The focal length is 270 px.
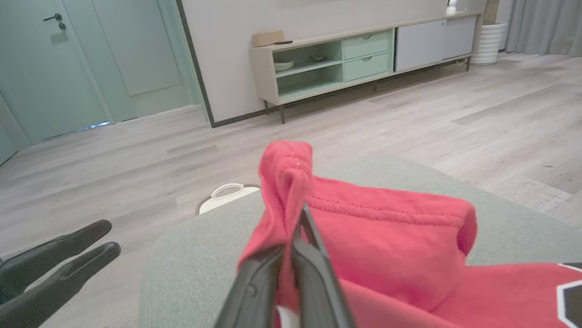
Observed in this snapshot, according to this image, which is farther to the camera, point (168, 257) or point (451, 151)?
point (451, 151)

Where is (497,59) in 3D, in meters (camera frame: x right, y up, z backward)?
(2.181, 1.102, -2.917)

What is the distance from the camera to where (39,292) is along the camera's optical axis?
0.425 ft

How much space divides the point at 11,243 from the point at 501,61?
4.054 m

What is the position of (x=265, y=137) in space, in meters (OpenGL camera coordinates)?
(-0.173, 0.176, -1.809)

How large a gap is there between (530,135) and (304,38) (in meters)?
1.592

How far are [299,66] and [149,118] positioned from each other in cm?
173.6

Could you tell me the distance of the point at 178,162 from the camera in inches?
64.84

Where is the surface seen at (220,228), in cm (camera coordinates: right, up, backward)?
(-10.9, -10.0, -40.5)

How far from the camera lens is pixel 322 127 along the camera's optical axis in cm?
180.2

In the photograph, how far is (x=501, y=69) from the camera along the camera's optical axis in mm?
2490

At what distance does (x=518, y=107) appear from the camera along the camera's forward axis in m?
1.642

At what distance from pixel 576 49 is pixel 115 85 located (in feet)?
14.765

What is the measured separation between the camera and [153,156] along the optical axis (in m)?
1.798

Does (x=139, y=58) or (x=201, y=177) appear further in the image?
(x=139, y=58)

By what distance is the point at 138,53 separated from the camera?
2563mm

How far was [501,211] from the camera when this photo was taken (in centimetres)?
34.4

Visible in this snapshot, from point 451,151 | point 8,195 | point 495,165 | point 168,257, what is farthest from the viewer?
point 8,195

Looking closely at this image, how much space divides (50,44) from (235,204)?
2.878m

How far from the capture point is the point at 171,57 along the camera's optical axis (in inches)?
106.02

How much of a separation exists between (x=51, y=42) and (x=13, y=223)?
1.780m

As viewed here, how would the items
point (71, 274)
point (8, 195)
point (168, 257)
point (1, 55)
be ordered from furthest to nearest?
point (1, 55) → point (8, 195) → point (168, 257) → point (71, 274)

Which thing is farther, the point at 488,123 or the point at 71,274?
the point at 488,123
